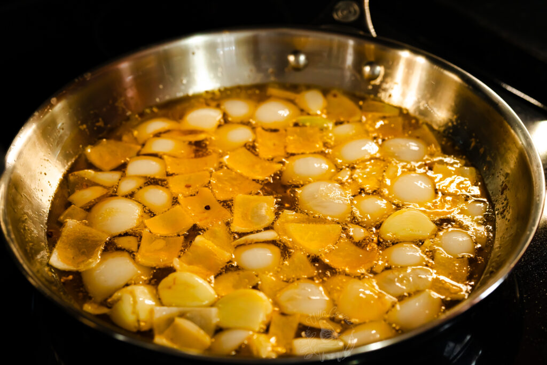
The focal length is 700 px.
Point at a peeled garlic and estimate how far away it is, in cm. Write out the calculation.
Pixel: (185, 290)
Opposite edges: (157, 287), (216, 294)
Apparent size = √((216 - 157)² + (294 - 287)²) = 59 px
True size ≈ 2.8 cm
Depth = focal length × true size / apparent size = 700 × 2.8 / 59 = 33.2 cm
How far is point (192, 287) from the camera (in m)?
0.333
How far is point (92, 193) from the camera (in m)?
0.394
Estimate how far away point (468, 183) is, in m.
0.402
